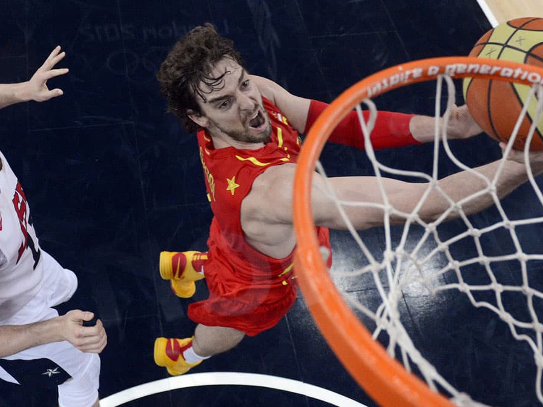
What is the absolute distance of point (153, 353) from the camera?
3543 millimetres

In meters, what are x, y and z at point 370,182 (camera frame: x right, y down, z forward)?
(0.36, -0.07, 2.40)

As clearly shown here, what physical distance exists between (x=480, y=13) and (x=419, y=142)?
282 centimetres

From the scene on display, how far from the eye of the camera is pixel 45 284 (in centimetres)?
312

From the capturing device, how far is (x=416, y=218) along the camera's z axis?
2218 mm

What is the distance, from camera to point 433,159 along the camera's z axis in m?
4.31

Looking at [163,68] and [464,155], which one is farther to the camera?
[464,155]

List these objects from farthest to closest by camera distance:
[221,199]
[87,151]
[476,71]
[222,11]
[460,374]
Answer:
[222,11] → [87,151] → [460,374] → [221,199] → [476,71]

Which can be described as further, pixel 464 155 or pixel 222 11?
pixel 222 11

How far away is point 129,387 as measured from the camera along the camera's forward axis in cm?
343

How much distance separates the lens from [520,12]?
5.35m

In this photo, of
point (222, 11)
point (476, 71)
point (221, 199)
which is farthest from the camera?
point (222, 11)

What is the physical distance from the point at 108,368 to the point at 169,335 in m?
0.36

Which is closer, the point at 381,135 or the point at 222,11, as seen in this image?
the point at 381,135

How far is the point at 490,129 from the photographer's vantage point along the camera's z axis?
7.69 feet

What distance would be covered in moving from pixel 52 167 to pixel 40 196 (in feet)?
0.73

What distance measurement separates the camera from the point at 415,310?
374 centimetres

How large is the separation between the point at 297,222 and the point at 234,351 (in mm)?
2097

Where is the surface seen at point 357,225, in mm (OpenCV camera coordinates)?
(308, 78, 2379)

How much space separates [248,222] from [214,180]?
0.23m

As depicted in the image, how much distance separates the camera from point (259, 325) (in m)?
3.16

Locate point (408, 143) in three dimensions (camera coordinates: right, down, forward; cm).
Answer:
(60, -27, 294)

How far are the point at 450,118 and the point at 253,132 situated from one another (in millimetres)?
846
